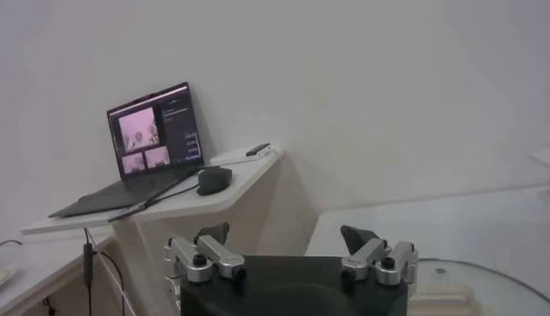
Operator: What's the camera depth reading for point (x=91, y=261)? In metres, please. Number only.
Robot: 0.961
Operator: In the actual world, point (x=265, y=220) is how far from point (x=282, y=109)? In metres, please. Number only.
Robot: 0.351
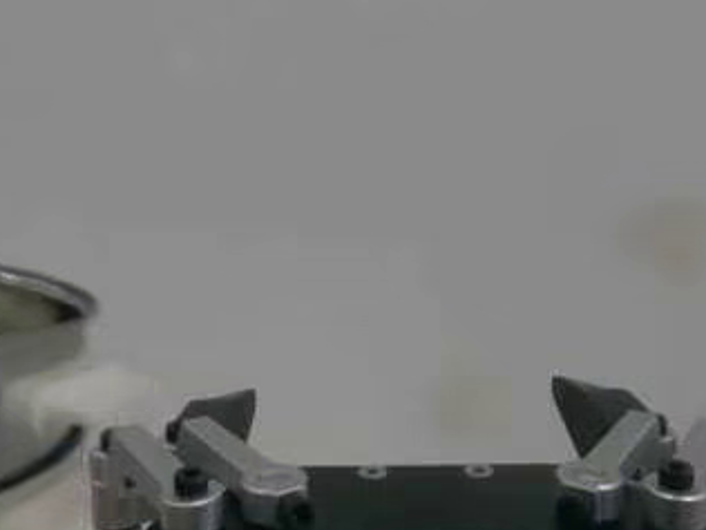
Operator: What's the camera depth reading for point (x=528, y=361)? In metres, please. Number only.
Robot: 0.654
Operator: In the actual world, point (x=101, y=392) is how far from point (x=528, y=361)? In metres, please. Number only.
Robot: 0.400
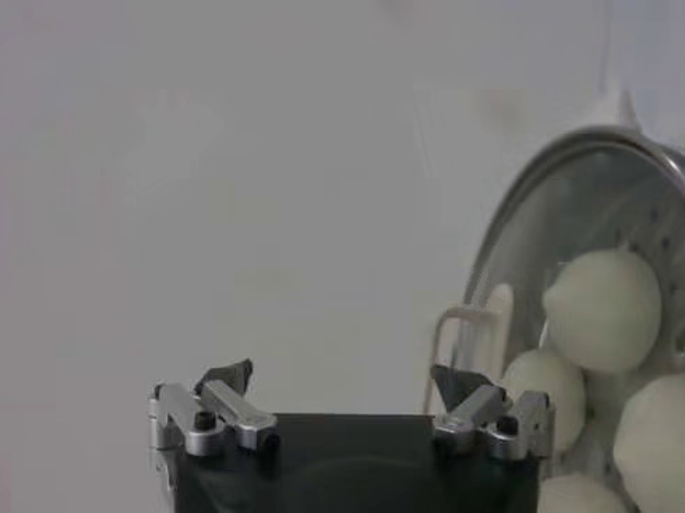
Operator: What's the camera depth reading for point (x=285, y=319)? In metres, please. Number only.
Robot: 0.571
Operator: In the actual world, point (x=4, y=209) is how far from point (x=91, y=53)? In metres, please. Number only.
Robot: 0.229
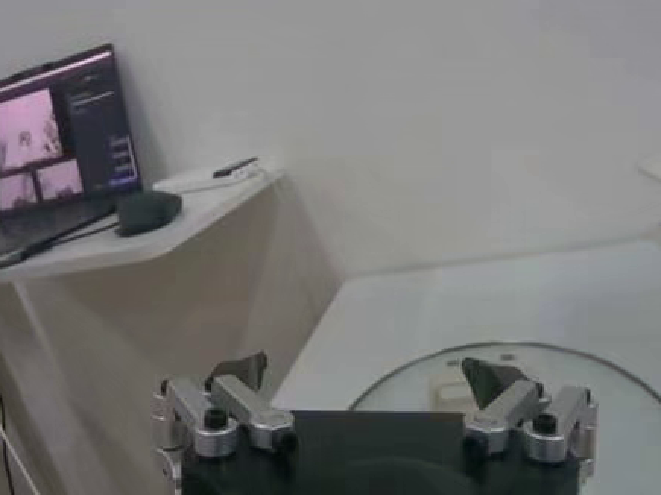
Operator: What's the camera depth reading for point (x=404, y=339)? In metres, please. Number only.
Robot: 0.604
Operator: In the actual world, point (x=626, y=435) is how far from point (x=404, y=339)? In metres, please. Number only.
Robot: 0.265
